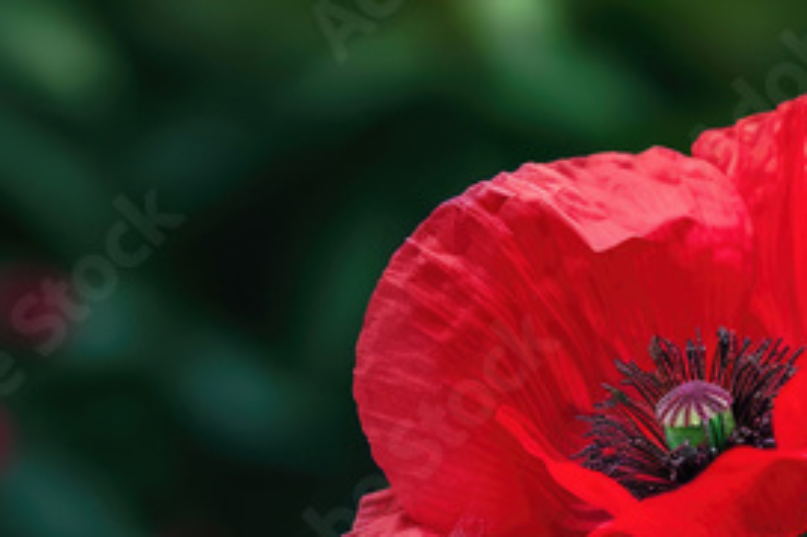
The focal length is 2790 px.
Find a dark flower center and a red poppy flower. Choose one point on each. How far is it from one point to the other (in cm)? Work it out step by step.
Dark flower center: at (686, 410), depth ~ 31.4 cm
Red poppy flower: at (654, 378), depth ~ 33.1 cm
Gap in the image plane ~ 0.5 cm
Depth gap = 33.1 - 31.4 = 1.7 cm
Distance = sqrt(gap in the image plane**2 + depth gap**2) = sqrt(0.5**2 + 1.7**2) = 1.8 cm
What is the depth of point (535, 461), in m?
0.317
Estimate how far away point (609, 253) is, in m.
0.328
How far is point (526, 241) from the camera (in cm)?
32.6
